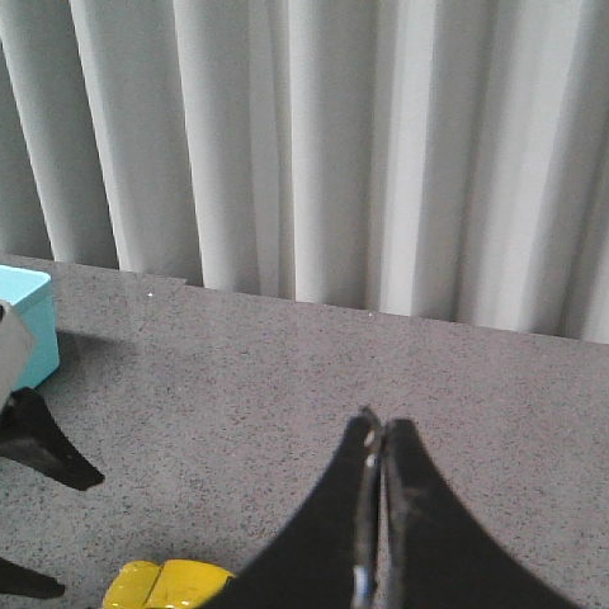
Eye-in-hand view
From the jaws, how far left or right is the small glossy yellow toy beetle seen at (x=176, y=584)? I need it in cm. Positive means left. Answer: +12.9
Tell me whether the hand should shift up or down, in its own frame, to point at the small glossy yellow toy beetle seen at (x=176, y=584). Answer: down
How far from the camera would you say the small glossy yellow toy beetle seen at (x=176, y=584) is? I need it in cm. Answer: 39.8
